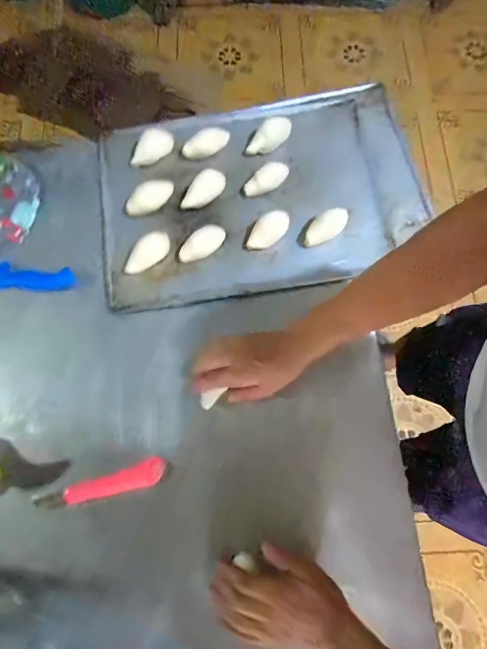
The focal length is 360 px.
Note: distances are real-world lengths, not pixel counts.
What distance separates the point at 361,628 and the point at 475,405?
334 mm

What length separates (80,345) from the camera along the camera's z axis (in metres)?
0.595

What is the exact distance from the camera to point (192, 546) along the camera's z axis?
0.591 metres

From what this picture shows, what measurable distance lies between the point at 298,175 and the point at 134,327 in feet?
1.266

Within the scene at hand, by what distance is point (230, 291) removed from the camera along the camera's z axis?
0.555m

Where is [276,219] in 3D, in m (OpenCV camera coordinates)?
(0.051, -0.164, 0.555)

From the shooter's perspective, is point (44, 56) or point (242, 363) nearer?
point (242, 363)

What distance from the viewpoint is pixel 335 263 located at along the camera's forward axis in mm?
562

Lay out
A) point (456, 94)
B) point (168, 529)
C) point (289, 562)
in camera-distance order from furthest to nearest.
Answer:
1. point (456, 94)
2. point (168, 529)
3. point (289, 562)

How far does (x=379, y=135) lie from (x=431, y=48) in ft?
4.575

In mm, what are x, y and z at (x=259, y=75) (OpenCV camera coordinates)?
(76, -1175, 1677)

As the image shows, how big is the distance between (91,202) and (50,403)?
1.092ft

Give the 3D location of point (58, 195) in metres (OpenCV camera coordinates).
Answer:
(-0.302, -0.210, 0.580)

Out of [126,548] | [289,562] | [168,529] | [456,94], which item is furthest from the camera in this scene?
[456,94]

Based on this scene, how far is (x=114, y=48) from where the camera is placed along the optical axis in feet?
5.036

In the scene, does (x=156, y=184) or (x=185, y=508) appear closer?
(x=156, y=184)

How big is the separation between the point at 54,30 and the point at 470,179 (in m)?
1.876

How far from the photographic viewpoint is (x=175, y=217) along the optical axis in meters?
0.579

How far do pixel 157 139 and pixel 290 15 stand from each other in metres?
1.513

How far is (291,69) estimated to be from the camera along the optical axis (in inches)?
67.89

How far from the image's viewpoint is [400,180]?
59.1cm

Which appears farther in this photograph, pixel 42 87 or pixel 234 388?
pixel 42 87

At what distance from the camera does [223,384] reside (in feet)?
1.564
